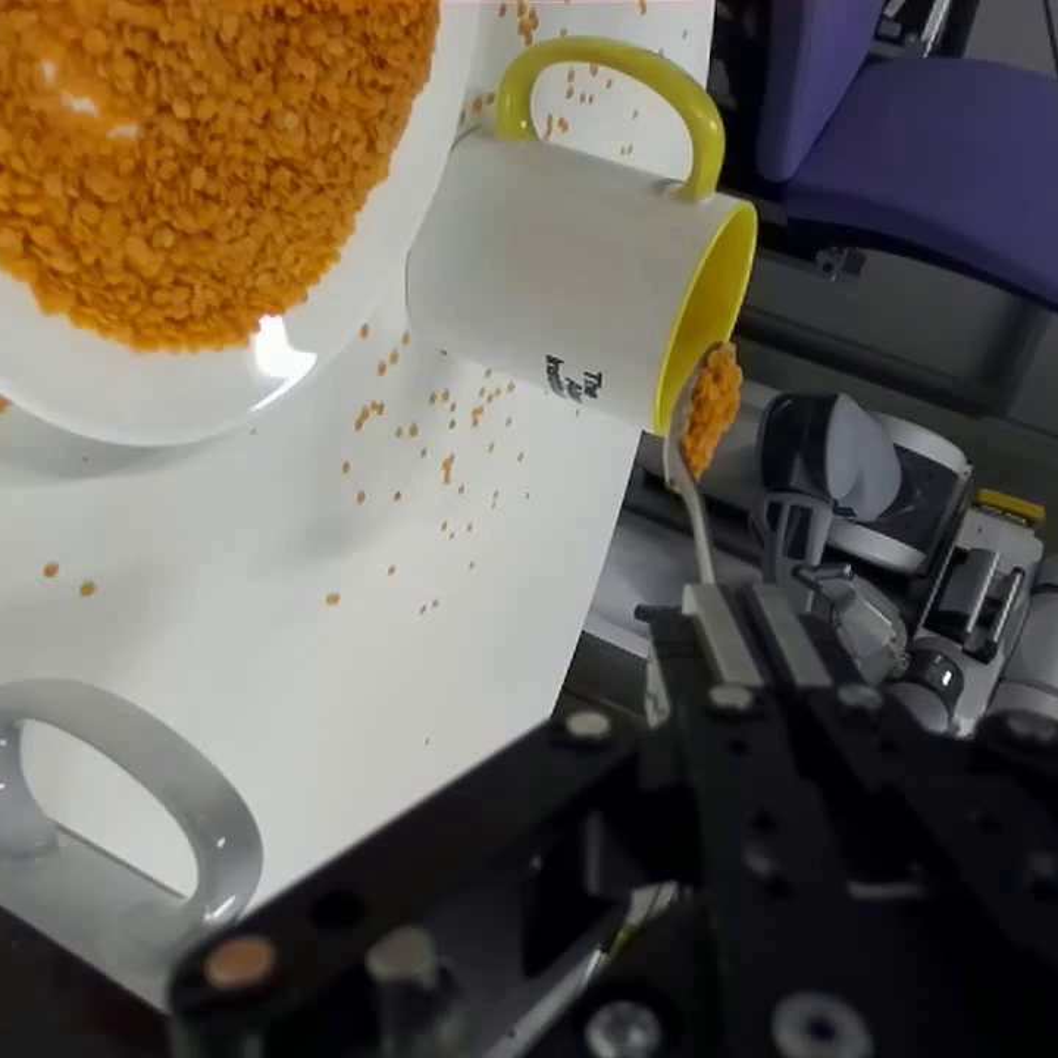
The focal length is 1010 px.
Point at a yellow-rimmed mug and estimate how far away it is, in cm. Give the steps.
Pixel: (582, 259)
Edge pixels: (535, 383), (662, 57)
Size in the image = √((662 - 535)² + (383 - 57)²) = 350 px
True size ≈ 10.6 cm
Depth = focal length × true size / size in the image = 1010 × 10.6 / 350 = 30.6 cm
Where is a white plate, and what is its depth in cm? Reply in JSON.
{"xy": [124, 398], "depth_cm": 21.8}
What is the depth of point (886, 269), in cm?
262.0
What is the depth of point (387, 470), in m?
0.38
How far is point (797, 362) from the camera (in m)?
2.69
